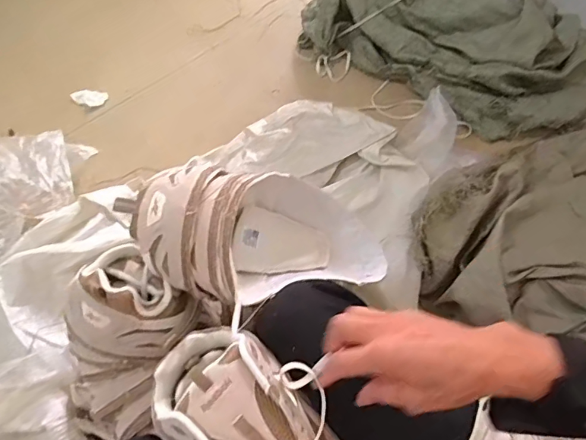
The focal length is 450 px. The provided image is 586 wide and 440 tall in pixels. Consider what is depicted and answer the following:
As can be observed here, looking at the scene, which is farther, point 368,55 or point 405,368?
point 368,55

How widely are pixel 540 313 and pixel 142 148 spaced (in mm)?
944

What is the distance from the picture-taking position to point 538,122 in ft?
3.283

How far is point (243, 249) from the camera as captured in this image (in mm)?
535

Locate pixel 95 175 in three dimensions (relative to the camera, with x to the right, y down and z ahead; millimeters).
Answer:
(-480, -109, 1093)

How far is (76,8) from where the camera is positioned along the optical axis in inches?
64.48

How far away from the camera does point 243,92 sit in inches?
47.82

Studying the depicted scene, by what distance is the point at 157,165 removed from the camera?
3.656 ft

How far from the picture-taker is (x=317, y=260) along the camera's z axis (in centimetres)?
56.7

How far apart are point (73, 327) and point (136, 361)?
0.262ft

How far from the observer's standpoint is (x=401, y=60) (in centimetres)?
114.2

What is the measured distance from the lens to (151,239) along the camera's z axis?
1.571 ft

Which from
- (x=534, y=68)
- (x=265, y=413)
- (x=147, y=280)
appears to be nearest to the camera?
(x=265, y=413)

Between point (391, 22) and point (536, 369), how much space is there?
1048 mm

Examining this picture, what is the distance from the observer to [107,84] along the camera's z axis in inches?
50.77

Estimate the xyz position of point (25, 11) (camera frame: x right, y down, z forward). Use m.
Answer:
(-1.009, -0.788, 1.691)

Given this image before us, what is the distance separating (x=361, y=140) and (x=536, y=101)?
0.419m

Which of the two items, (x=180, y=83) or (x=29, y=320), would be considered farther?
(x=180, y=83)

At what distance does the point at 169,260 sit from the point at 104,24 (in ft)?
4.549

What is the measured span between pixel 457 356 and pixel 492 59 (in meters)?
0.948

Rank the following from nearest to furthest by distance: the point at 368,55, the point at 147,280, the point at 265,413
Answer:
the point at 265,413 < the point at 147,280 < the point at 368,55

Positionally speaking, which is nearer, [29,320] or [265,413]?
[265,413]

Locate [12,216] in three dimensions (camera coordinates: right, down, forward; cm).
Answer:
(-57.5, -0.8, 91.9)
